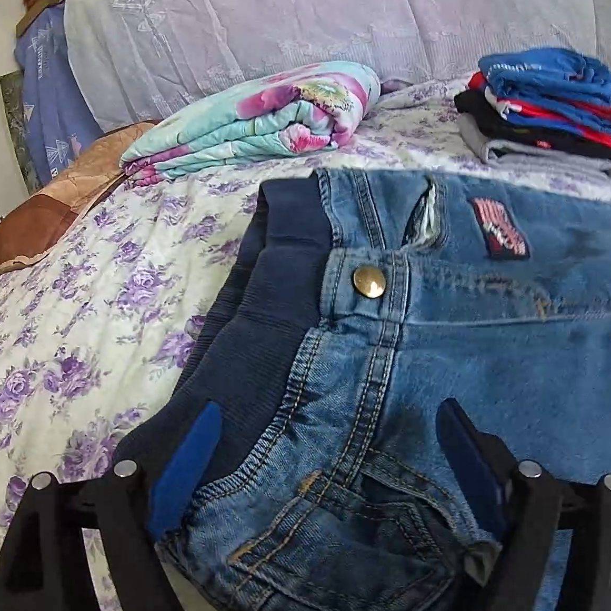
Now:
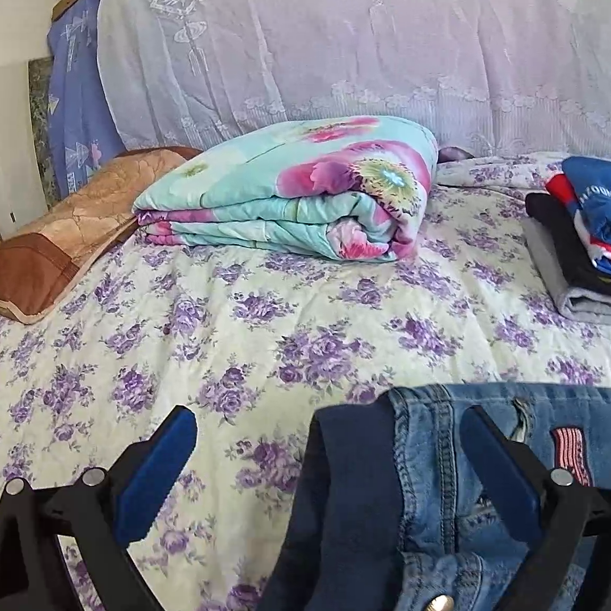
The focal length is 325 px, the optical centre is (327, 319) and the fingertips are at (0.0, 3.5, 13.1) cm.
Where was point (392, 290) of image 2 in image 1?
[332, 158]
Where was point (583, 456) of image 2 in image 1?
[509, 220]
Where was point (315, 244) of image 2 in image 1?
[271, 147]
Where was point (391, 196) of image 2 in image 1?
[324, 97]
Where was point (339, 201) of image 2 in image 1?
[286, 111]
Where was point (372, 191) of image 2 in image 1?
[309, 96]
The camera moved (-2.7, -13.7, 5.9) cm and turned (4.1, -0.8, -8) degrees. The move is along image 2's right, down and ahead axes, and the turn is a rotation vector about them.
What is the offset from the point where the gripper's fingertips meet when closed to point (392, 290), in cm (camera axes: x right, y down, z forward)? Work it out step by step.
Match in image 1: (332, 158)
Lens distortion: too large to triangulate
Depth ≈ 31.1 cm
Right of the camera = (x - centre x) × depth / focal length = (392 - 327) × 31.1 / 325 = 6.2 cm
Down from the camera = (y - centre y) × depth / focal length = (290 - 319) × 31.1 / 325 = -2.8 cm
From the fingertips = (right, down, depth) - fingertips = (6.2, -2.8, 31.1) - (0.0, 3.5, 13.1) = (6.2, -6.3, 18.0) cm
Would the fingertips close on that exact spot? no
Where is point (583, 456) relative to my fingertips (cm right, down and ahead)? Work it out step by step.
Match in image 1: (509, 220)
Lens distortion: too large to triangulate
Depth ≈ 15.8 cm
Right of the camera ≈ 17.9 cm
Down from the camera ≈ 9.6 cm
From the fingertips = (right, down, depth) - fingertips = (17.9, 9.6, 15.8) - (0.0, 3.5, 13.1) = (17.9, 6.1, 2.7) cm
Would the fingertips close on that exact spot? no
